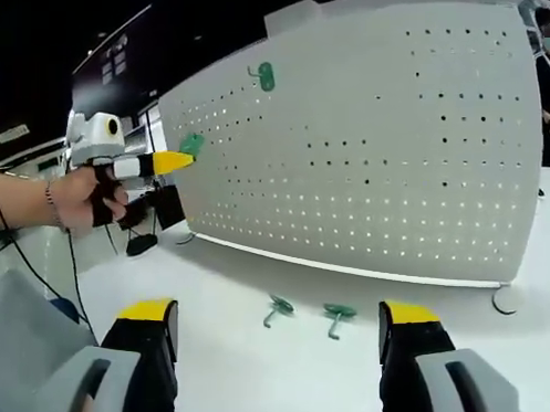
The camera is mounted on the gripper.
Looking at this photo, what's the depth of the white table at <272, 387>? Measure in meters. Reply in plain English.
Estimated at 0.19 meters.
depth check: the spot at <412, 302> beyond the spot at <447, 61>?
Yes
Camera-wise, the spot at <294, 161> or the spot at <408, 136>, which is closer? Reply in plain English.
The spot at <408, 136> is closer to the camera.
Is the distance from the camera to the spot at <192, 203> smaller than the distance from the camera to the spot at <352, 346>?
No
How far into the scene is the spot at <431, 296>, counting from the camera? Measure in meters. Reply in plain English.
Its depth is about 0.25 meters.
